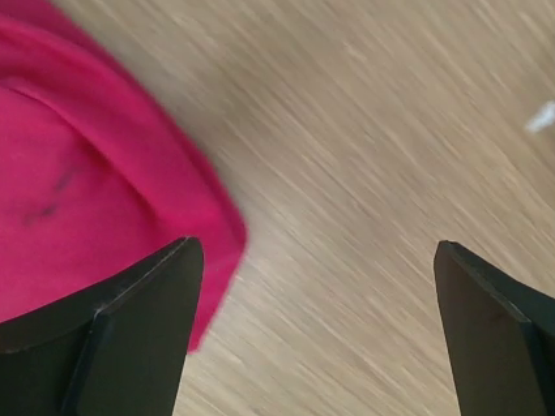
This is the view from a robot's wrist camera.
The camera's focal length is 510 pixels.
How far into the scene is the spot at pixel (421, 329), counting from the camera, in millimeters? 361 mm from the camera.
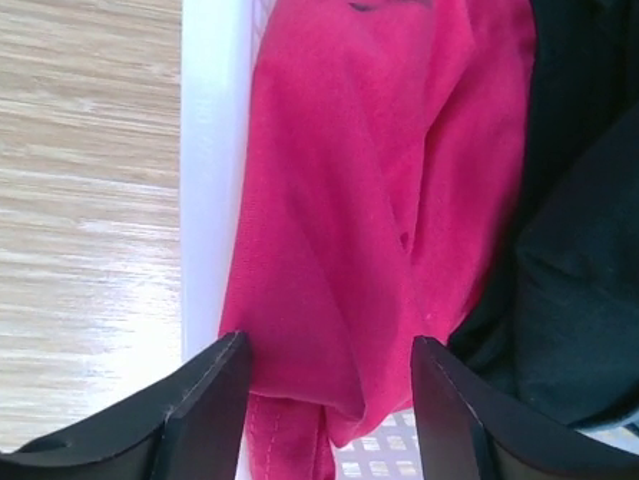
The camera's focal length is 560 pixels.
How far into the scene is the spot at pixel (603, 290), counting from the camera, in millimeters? 144 mm from the camera.
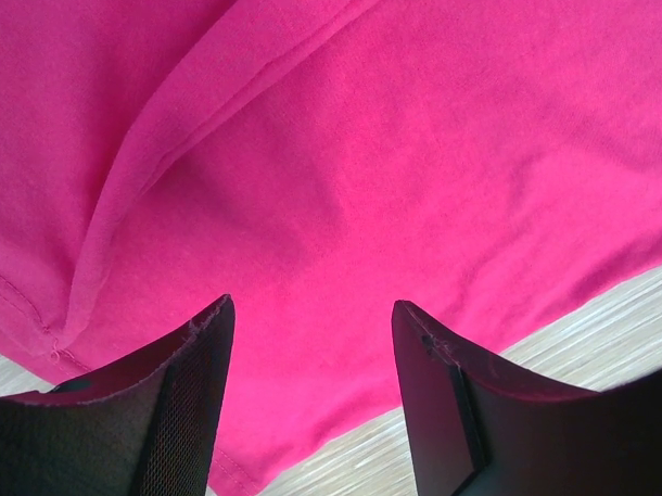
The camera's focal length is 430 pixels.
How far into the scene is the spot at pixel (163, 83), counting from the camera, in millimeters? 130 mm from the camera.
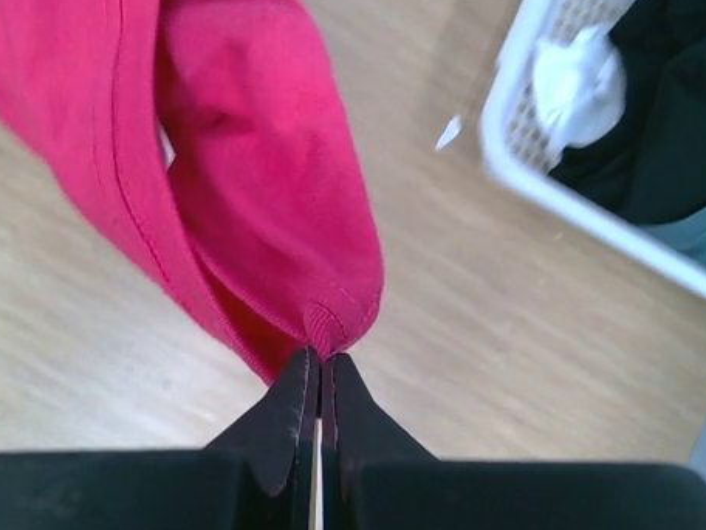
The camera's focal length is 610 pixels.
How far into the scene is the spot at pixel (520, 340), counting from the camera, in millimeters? 463 mm from the camera.
